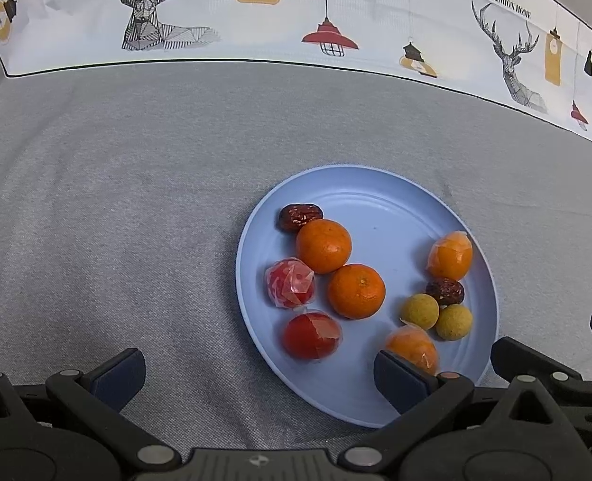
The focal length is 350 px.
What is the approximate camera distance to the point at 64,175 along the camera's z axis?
0.824 ft

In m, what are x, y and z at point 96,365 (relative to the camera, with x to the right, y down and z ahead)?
(-0.121, 0.075, 0.182)

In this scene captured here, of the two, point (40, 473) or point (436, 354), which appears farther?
point (436, 354)

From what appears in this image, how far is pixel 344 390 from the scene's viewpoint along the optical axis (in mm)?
202

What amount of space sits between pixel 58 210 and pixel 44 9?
37.7 centimetres

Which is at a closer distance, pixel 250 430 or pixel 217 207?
pixel 250 430

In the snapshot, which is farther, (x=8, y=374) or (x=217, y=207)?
(x=217, y=207)

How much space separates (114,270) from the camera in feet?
0.717

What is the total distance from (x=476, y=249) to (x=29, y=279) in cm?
34.6

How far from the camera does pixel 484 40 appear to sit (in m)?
0.495

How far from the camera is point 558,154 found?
45.9cm

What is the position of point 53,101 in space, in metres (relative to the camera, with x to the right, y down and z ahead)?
(-0.254, -0.157, 0.294)

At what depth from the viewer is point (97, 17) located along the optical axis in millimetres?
362

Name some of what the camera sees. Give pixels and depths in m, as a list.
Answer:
- light blue plate [382,197]: 0.293 m
- wrapped orange [412,347]: 0.203 m
- grey cloth [59,235]: 0.223 m

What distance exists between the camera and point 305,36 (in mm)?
429

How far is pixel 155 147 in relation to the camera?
11.30 inches

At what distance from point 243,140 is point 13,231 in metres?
0.214

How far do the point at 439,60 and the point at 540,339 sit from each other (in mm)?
437
